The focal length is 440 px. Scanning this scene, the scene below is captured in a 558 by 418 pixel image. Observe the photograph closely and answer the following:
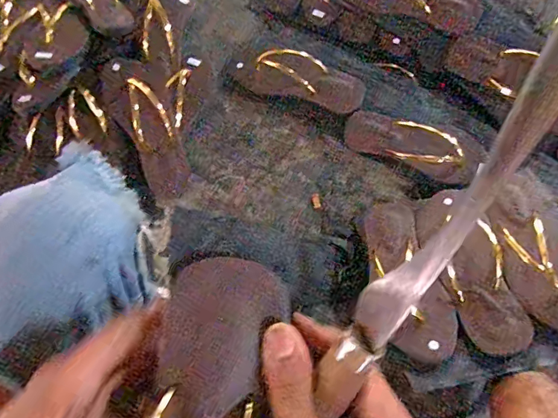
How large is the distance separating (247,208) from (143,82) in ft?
0.933

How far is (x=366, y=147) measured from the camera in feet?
2.498

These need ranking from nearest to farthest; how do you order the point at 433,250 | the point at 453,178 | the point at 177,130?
the point at 433,250, the point at 453,178, the point at 177,130

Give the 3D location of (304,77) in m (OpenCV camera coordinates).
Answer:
(0.048, -0.243, 0.821)

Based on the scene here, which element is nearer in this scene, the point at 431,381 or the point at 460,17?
the point at 431,381

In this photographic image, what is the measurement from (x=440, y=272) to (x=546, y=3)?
0.535m

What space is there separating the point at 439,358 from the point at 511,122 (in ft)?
1.286

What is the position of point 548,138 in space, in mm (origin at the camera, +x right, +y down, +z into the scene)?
(419, -111, 690)

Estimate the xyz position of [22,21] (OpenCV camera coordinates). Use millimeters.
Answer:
(-462, -338, 797)

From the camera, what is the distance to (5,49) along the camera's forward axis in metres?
0.791

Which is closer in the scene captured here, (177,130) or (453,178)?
(453,178)

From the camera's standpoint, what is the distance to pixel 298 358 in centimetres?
24.2

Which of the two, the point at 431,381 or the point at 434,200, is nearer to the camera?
the point at 431,381

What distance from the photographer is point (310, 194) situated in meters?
0.742

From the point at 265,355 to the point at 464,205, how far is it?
1.614ft

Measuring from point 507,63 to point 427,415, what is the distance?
578 mm

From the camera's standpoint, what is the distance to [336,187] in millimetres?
740

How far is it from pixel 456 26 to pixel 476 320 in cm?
53.3

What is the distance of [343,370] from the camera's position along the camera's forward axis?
0.756 feet

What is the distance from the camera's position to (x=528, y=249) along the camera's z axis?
577 millimetres

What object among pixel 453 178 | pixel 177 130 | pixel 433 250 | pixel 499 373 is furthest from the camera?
pixel 177 130

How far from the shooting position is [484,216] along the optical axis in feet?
2.027

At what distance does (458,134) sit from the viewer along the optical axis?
0.730 m
